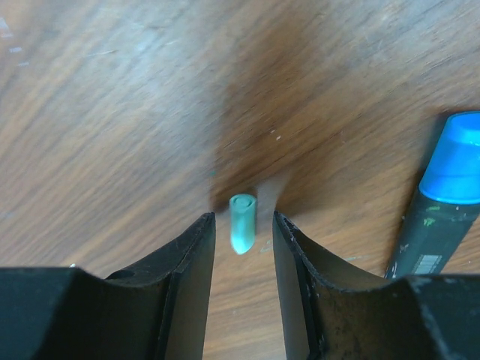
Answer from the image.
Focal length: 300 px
- How far to the left or right of where the gripper is pointing is the blue cap @ (x=451, y=180)?
- It comes to 0.079 meters to the right.
- Find the depth of the blue cap @ (x=451, y=180).
- Somewhere near 0.110 meters.
